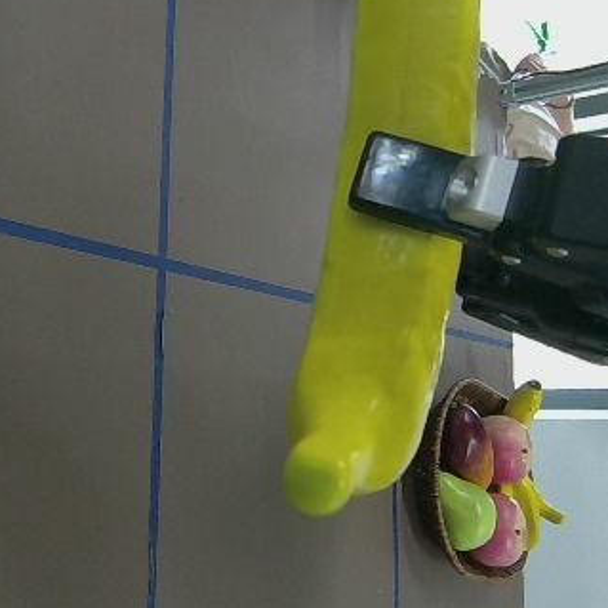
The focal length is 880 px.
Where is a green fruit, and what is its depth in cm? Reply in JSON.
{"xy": [467, 509], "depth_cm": 97.5}
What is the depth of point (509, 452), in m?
1.049
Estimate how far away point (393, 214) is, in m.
0.231
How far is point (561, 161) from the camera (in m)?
0.203
